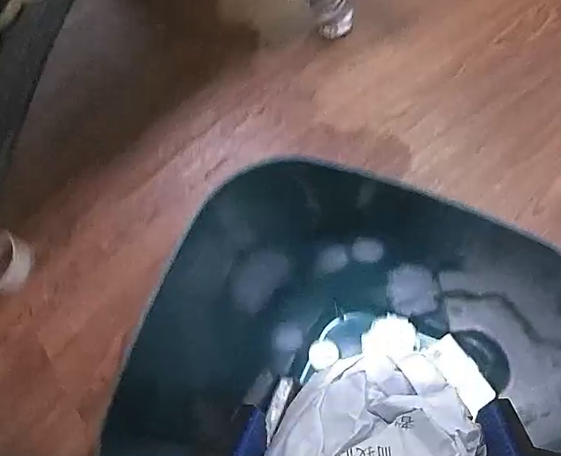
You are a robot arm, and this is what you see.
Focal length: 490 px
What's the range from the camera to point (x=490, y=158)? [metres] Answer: approx. 0.53 m
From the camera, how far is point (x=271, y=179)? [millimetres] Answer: approx. 275 mm
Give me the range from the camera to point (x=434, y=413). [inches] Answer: approx. 4 in
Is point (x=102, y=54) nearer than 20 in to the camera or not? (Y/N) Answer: N
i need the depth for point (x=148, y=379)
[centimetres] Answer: approx. 26 cm
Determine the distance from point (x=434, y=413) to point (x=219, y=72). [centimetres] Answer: approx. 66 cm
